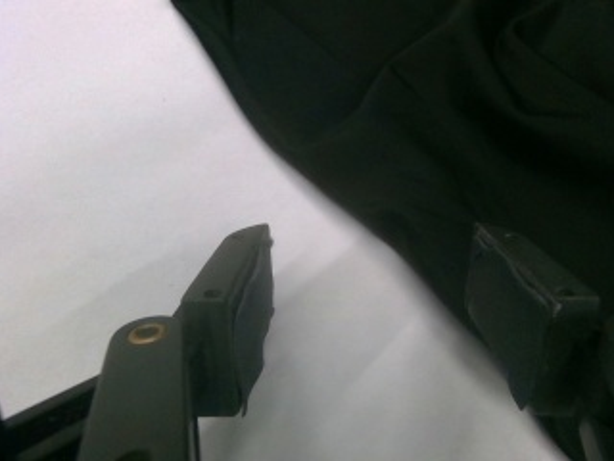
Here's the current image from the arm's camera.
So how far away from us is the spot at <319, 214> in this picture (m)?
0.121
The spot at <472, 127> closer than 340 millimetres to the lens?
yes
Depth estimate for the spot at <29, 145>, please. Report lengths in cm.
13.3
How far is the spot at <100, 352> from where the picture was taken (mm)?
108
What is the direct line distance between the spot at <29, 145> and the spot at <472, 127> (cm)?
15.4
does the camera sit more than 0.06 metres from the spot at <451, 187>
yes
